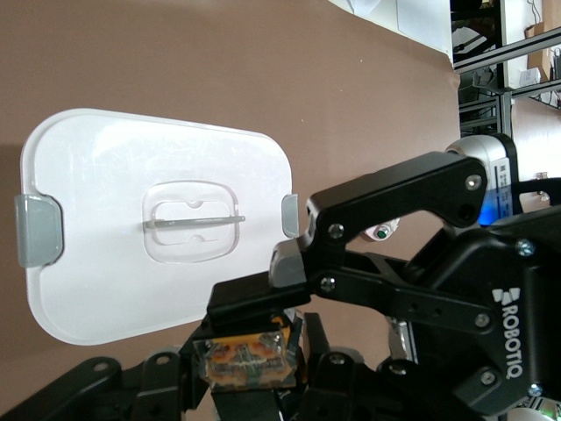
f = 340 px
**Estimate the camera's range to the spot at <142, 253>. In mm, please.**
Around 363 millimetres.

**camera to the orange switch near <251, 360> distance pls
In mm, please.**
Around 127 millimetres.

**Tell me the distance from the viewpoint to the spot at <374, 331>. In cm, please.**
Around 88.7 centimetres.

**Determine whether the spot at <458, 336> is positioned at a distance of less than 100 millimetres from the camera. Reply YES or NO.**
NO.

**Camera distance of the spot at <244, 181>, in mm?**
Around 451 millimetres.

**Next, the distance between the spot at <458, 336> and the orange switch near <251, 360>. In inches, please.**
Around 3.3 inches.

